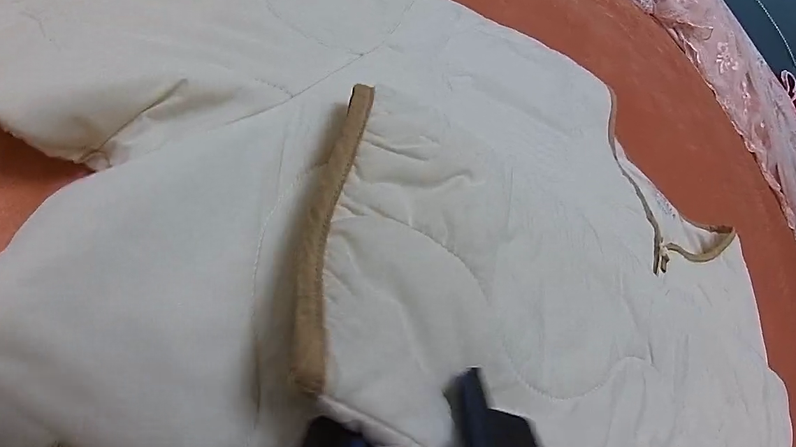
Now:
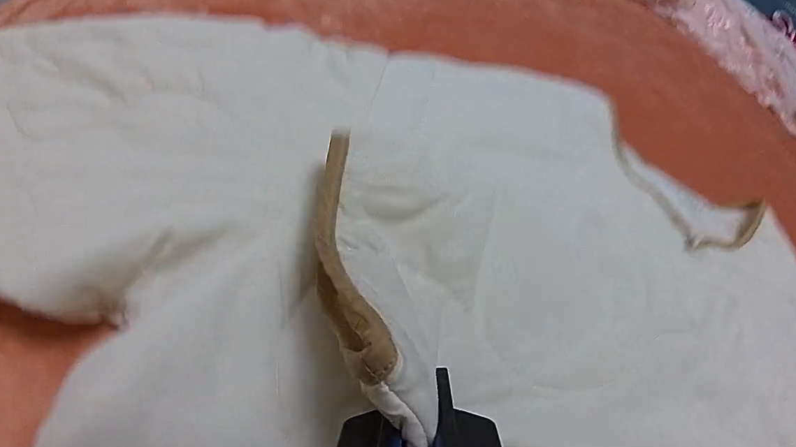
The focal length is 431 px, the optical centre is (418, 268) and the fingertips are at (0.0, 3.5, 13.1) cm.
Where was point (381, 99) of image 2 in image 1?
[407, 24]
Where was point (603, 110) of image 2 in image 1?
[604, 98]
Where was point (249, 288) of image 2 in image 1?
[249, 159]
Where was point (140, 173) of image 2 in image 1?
[161, 25]
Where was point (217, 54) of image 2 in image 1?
out of view
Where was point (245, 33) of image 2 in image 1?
out of view
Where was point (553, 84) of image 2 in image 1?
[563, 61]
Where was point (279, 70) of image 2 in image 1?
out of view
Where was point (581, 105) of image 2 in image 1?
[585, 88]
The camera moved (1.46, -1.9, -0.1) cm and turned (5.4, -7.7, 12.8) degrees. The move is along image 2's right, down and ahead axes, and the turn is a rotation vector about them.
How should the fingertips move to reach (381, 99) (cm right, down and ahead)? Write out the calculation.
Same point in image 1: (407, 24)
Lens distortion: too large to triangulate
Depth by eye ≈ 20.9 cm
Right of the camera ≈ -1.9 cm
Down from the camera ≈ -8.7 cm
From the fingertips = (right, down, depth) - fingertips = (-1.9, -8.7, 20.9) - (0.0, 3.5, 13.1) = (-1.9, -12.2, 7.8) cm
Between the fingers? no
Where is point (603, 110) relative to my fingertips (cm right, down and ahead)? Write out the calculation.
Same point in image 1: (604, 98)
Lens distortion: too large to triangulate
Depth by eye ≈ 27.2 cm
Right of the camera ≈ 13.2 cm
Down from the camera ≈ -11.3 cm
From the fingertips = (right, down, depth) - fingertips = (13.2, -11.3, 27.2) - (0.0, 3.5, 13.1) = (13.2, -14.8, 14.1) cm
Between the fingers? no
